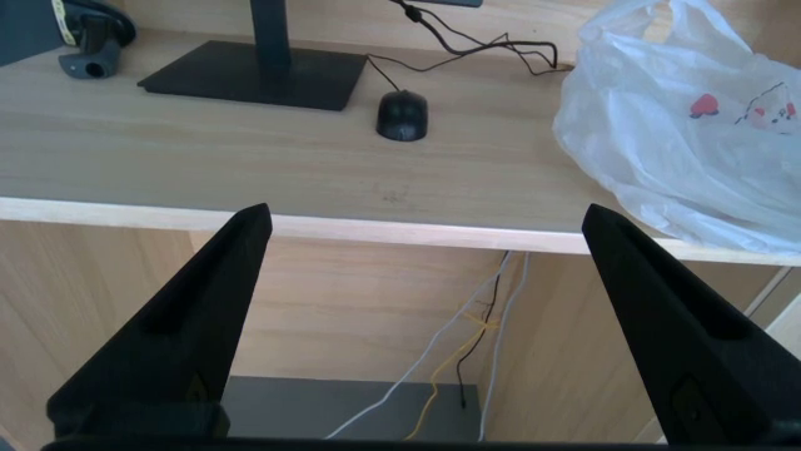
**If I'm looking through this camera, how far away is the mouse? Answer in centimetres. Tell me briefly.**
The depth is 38.3 cm.

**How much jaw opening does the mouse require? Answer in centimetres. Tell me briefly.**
Around 4.7 cm, I'd say.

